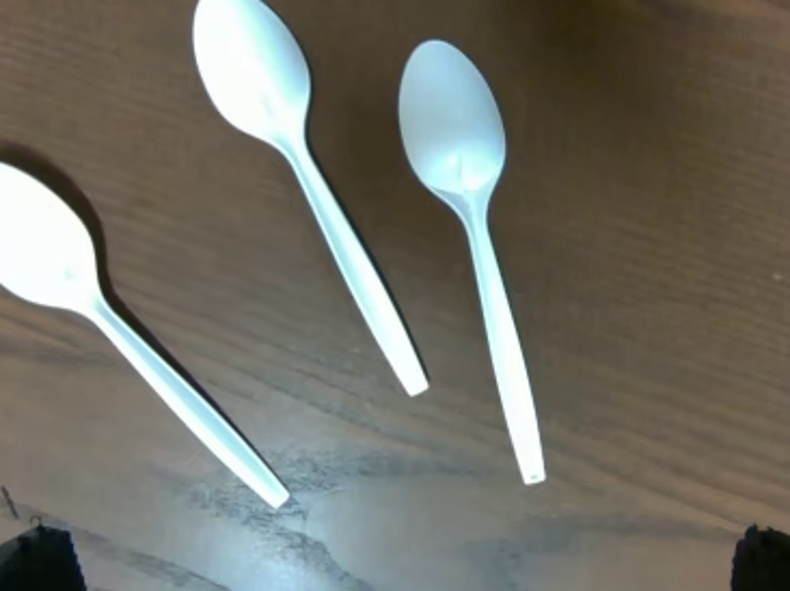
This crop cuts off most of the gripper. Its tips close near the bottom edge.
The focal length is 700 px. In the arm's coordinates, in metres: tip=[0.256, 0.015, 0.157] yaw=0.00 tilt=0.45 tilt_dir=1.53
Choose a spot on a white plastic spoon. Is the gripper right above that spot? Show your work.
White plastic spoon: at (20, 229)
Going straight down, the gripper lands at: (385, 405)
Gap right in the picture ≈ -0.134 m
Gap up in the picture ≈ 0.064 m
Picture right, in the arm's axes = (cos(yaw), sin(yaw)) = (cos(0.00), sin(0.00)) = (1.000, 0.000)
Picture up, in the arm's axes = (-sin(yaw), cos(yaw)) = (0.000, 1.000)
Move = gap right · picture right + gap up · picture up = -0.134 · (1.000, 0.000) + 0.064 · (0.000, 1.000) = (-0.134, 0.064) m
New position = tip + move = (0.256, 0.015) + (-0.134, 0.064) = (0.122, 0.079) m
Distance to move = √((-0.134)² + 0.064²) = 0.148 m
Lined up (within 0.02 m)? 0.148 ≥ 0.02, so no
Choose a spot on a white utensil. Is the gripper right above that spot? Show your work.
White utensil: at (255, 78)
Going straight down, the gripper lands at: (385, 405)
Gap right in the picture ≈ -0.048 m
Gap up in the picture ≈ 0.120 m
Picture right, in the arm's axes = (cos(yaw), sin(yaw)) = (cos(0.00), sin(0.00)) = (1.000, 0.000)
Picture up, in the arm's axes = (-sin(yaw), cos(yaw)) = (0.000, 1.000)
Move = gap right · picture right + gap up · picture up = -0.048 · (1.000, 0.000) + 0.120 · (0.000, 1.000) = (-0.048, 0.120) m
New position = tip + move = (0.256, 0.015) + (-0.048, 0.120) = (0.208, 0.135) m
Distance to move = √((-0.048)² + 0.120²) = 0.129 m
Lined up (within 0.02 m)? 0.129 ≥ 0.02, so no
